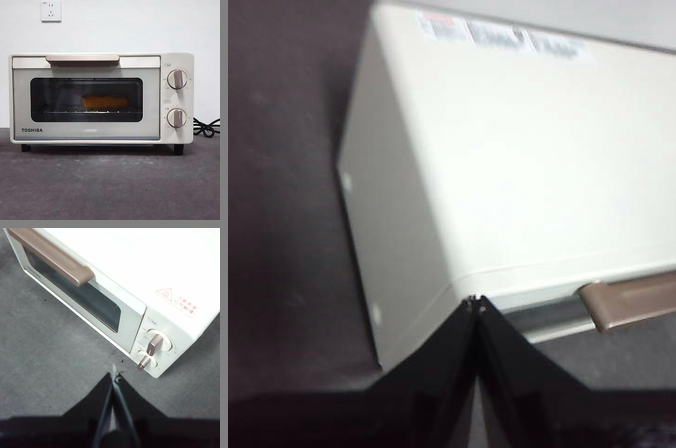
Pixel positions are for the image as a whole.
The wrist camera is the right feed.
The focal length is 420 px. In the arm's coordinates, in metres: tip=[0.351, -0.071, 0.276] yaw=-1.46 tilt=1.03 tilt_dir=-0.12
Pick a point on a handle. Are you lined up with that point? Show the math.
Handle: pixel (662, 296)
Spot straight below the gripper: (424, 382)
Error right in the image ≈ 0.150 m
Error up in the image ≈ 0.070 m
Image right, in the arm's axes = (cos(yaw), sin(yaw)) = (cos(-1.46), sin(-1.46)) = (0.111, -0.994)
Image up, in the arm's axes = (-sin(yaw), cos(yaw)) = (0.994, 0.111)
Move = error right · image right + error up · image up = 0.150 · (0.111, -0.994) + 0.070 · (0.994, 0.111) = (0.086, -0.141) m
Target = tip + move = (0.351, -0.071) + (0.086, -0.141) = (0.437, -0.212) m
Distance to move = √(0.086² + (-0.141)²) = 0.165 m
Lined up (within 0.02 m)? 0.165 ≥ 0.02, so no
